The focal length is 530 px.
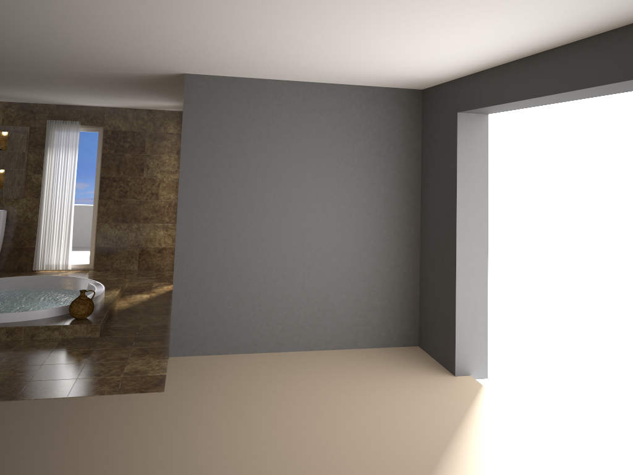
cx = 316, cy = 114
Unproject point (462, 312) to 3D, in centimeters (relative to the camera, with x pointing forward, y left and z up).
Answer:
(449, -123, -166)

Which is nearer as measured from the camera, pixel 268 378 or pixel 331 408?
pixel 331 408

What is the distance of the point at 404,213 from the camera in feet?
17.2

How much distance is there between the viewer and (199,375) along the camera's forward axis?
428 centimetres

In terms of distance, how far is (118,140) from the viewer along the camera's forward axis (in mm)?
8323

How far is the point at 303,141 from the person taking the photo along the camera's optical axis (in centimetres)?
508

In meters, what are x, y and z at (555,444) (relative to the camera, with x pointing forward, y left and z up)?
(3.38, -1.51, -2.08)

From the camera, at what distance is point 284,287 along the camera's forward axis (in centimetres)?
492

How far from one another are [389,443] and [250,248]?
2055 millimetres

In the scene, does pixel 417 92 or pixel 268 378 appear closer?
pixel 268 378

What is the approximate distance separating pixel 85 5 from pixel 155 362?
3164 millimetres

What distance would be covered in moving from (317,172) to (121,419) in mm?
2492

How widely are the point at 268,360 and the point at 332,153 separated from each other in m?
1.92

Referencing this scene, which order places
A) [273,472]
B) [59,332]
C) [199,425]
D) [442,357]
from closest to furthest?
[273,472]
[199,425]
[442,357]
[59,332]

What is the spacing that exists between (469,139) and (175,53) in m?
2.56

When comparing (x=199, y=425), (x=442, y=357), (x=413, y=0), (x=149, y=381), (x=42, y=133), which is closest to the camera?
(x=413, y=0)

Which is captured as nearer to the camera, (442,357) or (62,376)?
(62,376)

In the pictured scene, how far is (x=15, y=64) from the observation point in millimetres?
4688

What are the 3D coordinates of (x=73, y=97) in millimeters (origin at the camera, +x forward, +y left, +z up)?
(7146, 3254, 229)

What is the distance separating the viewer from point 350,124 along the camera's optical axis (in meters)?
5.20

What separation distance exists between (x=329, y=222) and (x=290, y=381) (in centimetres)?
142

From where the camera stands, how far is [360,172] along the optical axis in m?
5.17

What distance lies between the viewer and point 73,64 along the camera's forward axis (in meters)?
4.62
